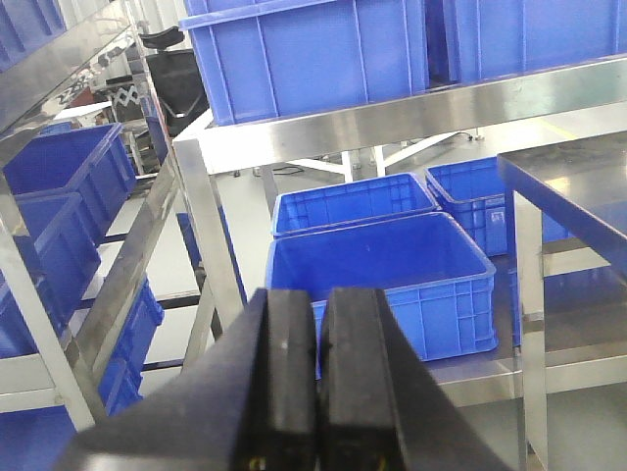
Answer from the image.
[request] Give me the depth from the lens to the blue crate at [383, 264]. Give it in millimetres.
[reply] 1160
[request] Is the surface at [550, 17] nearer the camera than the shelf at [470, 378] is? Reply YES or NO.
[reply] YES
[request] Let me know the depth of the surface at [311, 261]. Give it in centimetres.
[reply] 115.7
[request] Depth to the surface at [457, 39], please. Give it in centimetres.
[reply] 69.8
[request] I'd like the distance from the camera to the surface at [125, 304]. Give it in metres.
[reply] 0.979
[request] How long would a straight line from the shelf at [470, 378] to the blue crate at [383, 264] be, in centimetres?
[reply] 35.7
